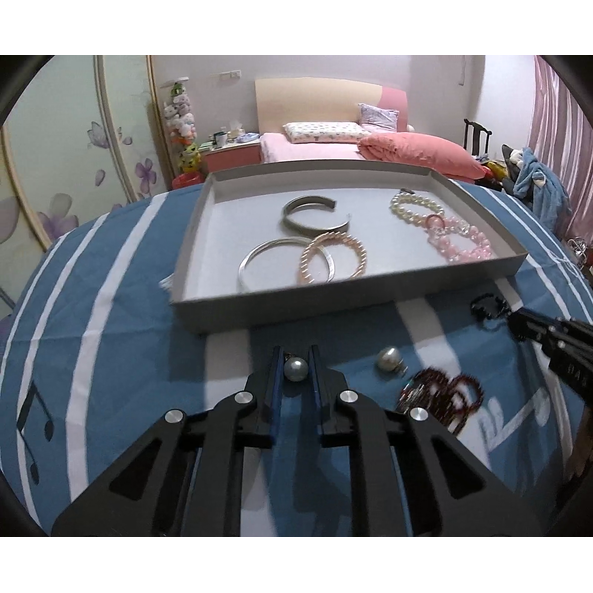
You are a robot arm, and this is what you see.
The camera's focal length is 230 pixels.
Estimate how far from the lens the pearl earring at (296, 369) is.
4.5 inches
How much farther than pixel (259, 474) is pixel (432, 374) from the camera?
1.0 inches
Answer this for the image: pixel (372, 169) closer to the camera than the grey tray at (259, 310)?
nope
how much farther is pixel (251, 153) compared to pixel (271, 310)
54.5 inches
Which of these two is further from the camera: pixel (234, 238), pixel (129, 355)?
pixel (234, 238)
